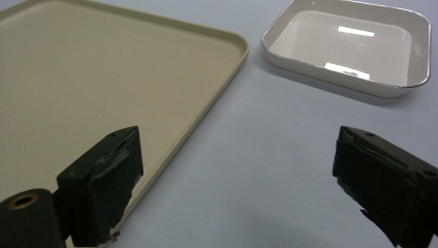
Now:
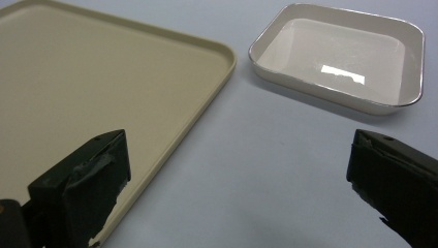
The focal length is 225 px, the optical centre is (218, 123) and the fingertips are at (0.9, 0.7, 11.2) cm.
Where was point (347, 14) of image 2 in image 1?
[354, 6]
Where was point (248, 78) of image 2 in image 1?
[260, 64]
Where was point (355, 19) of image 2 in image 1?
[362, 10]
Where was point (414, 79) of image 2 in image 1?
[422, 63]
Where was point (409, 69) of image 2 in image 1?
[416, 55]
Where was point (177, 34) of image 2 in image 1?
[190, 25]
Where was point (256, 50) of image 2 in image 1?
[268, 38]
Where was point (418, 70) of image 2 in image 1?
[425, 56]
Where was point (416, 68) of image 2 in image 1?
[423, 54]
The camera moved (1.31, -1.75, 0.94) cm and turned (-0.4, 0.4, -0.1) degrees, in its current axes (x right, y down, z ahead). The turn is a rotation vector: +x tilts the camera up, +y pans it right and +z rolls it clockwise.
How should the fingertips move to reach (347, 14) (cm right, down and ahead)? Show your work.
In image 1: (354, 6)
Lens distortion: small
Corrected for the turn = (354, 6) rotated by (0.4, -0.4, 0.1) degrees = (353, 5)
Disparity in y = 5 - 14 = -9 px, too small to triangulate
Estimated depth ~ 27.2 cm
Right of the camera ~ 15.7 cm
Down from the camera ~ -13.3 cm
From the fingertips = (right, down, depth) - fingertips = (15.7, -13.3, 27.2) - (0.9, 0.7, 11.2) = (14.8, -14.0, 16.0) cm
Is that point where the fingertips would close? no
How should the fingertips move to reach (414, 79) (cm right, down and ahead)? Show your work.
In image 1: (422, 63)
Lens distortion: small
Corrected for the turn = (422, 63) rotated by (0.4, -0.4, 0.1) degrees = (420, 62)
Disparity in y = 62 - 79 = -17 px
Pixels from centre = 62 - 123 = -61 px
Depth = (focal length * move down - pixels from centre * move ahead) / disparity = (225 * (-1.75) - (-61) * 0.94) / (-17) = (-393.75 - (-57.34)) / (-17) = -336.41 / (-17) = 19.8 cm
Right of the camera ~ 17.4 cm
Down from the camera ~ -4.0 cm
From the fingertips = (right, down, depth) - fingertips = (17.4, -4.0, 19.8) - (0.9, 0.7, 11.2) = (16.5, -4.7, 8.6) cm
Is that point where the fingertips would close? no
